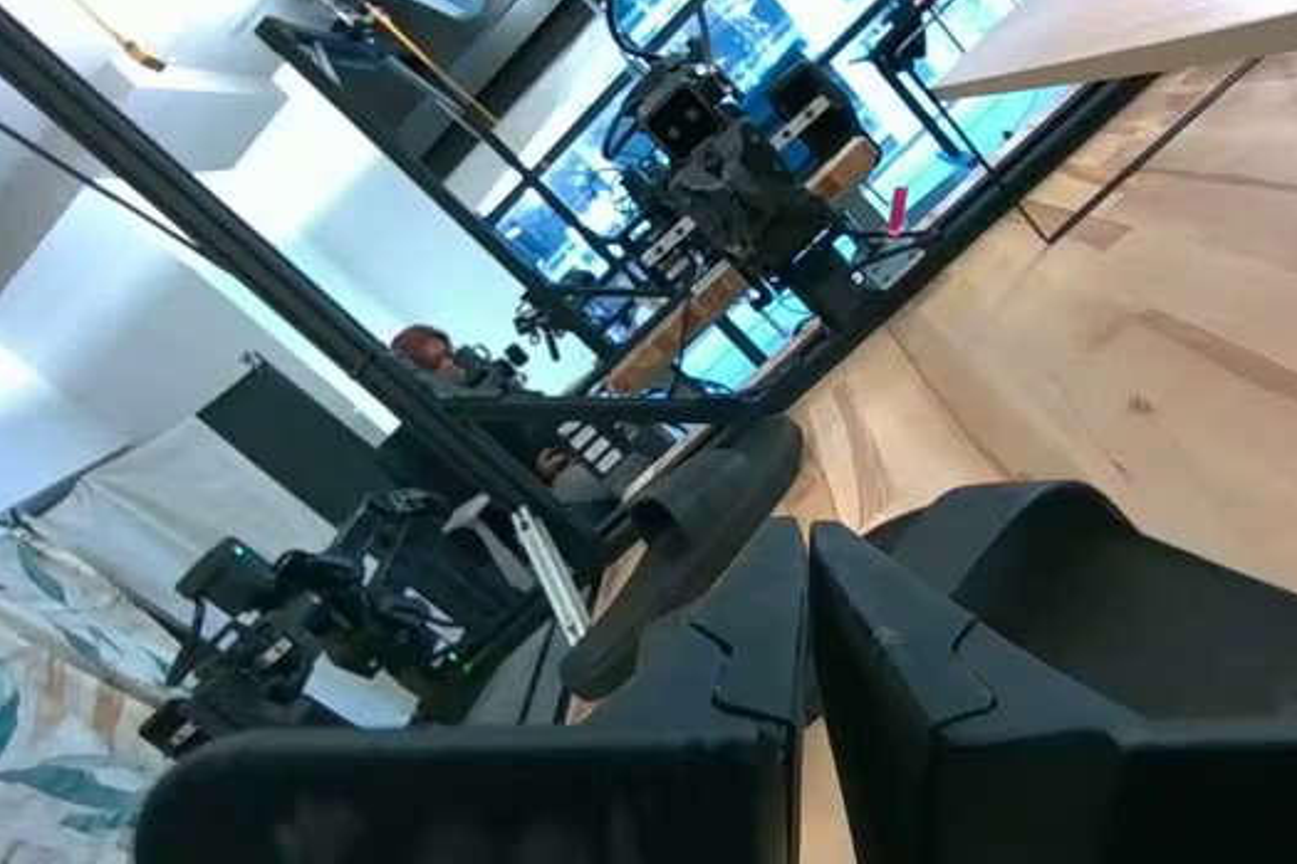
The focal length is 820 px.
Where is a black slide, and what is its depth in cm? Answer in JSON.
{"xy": [704, 508], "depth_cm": 60.3}
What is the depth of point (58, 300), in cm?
337.7
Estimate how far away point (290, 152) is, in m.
3.819
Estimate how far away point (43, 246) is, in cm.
333.9
